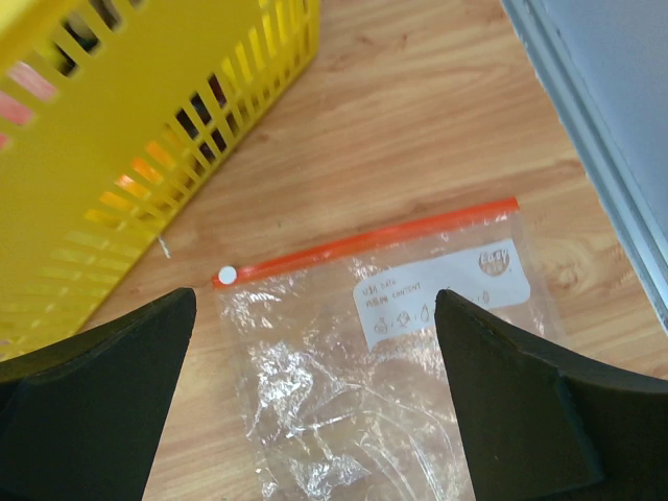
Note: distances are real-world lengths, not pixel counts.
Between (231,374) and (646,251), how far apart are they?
37.2 centimetres

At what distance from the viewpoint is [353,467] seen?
312mm

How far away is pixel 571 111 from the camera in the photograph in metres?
0.38

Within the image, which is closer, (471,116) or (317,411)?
(317,411)

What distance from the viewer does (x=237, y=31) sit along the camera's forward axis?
0.27 m

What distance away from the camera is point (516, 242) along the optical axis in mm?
342

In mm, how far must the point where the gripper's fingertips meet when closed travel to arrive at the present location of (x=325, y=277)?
199

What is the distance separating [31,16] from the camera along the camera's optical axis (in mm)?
153

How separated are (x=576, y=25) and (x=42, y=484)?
512 mm

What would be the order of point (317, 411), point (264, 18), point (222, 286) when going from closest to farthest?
point (264, 18) < point (317, 411) < point (222, 286)

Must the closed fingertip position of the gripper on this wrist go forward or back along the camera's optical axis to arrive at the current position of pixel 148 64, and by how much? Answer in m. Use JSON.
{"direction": "forward", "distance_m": 0.074}

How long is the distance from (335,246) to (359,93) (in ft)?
0.50

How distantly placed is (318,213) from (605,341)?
0.26 meters

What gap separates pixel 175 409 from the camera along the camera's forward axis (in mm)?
333

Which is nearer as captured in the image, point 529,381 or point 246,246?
point 529,381

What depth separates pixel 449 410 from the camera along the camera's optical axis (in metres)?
0.32

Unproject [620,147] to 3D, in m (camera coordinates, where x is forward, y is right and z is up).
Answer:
(0.371, 0.268, 0.093)

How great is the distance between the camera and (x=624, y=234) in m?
0.35

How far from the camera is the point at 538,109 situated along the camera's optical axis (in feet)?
1.21

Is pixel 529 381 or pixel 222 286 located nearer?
pixel 529 381

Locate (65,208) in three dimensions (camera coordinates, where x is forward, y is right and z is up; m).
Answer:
(0.241, -0.159, 0.024)

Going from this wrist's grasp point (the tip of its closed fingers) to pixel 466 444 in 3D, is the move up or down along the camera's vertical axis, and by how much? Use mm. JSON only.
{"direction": "down", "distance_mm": 38}

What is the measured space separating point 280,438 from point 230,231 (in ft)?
0.59

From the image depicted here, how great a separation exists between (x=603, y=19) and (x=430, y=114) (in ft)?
0.59

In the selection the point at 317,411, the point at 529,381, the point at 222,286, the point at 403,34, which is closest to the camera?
the point at 529,381

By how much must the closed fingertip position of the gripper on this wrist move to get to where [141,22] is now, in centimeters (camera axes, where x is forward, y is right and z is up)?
(5.2, -8.9, 13.3)

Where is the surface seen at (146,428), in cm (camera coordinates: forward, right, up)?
(11.2, -5.1, -5.0)
